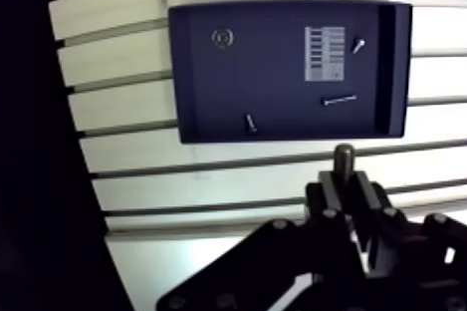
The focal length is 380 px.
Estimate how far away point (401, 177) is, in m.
0.399
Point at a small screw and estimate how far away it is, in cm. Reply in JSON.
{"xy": [327, 102], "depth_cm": 35.2}
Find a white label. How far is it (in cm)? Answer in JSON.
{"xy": [325, 38], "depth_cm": 33.2}
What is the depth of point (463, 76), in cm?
35.4
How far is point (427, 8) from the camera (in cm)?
32.7
